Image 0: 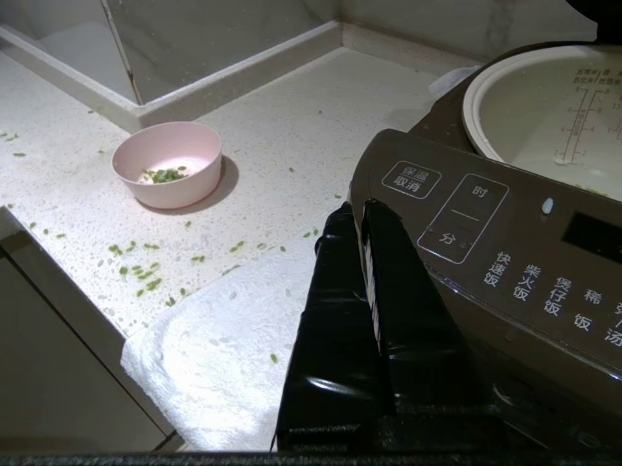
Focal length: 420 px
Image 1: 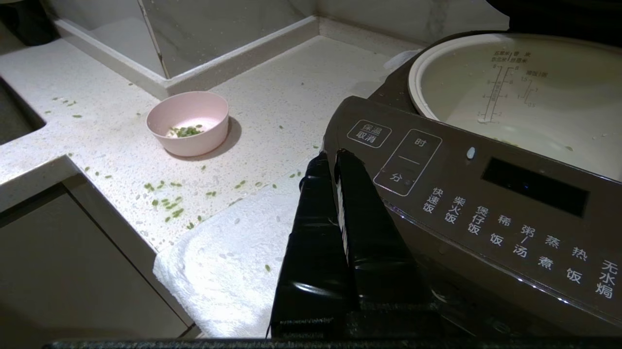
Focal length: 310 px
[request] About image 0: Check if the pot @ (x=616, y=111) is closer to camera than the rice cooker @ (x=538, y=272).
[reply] no
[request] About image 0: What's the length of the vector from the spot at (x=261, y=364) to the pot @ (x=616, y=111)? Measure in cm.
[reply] Estimated: 36.2 cm.
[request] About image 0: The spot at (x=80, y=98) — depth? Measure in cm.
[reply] I'd say 63.3 cm.
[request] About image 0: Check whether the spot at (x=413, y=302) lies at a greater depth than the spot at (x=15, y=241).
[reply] no
